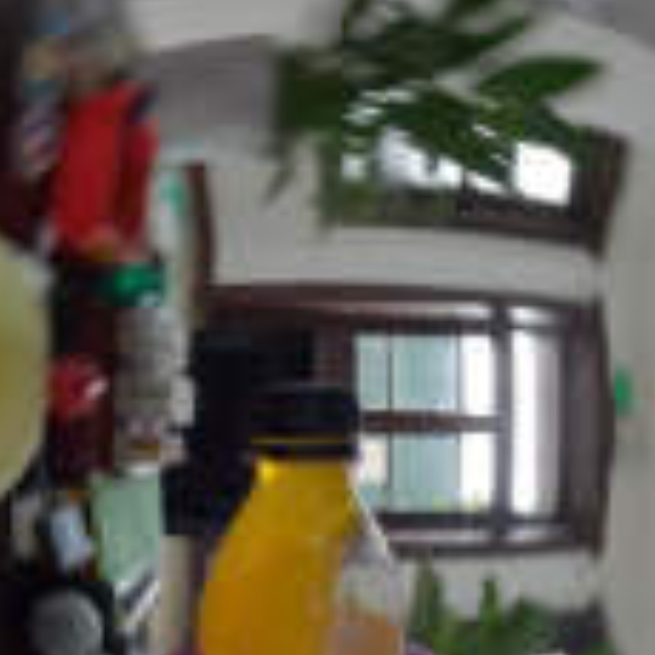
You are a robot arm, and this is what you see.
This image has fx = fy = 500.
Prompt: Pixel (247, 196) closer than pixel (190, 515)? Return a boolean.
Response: False

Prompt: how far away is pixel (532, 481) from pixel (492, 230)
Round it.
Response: 1.9 metres.

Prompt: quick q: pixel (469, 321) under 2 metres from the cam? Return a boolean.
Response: False

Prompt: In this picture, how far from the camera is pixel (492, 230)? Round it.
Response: 3.4 metres.

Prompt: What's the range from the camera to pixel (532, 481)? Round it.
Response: 3.4 metres.

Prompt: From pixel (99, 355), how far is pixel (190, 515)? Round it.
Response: 0.6 metres.

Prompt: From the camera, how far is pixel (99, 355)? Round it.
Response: 0.4 metres.

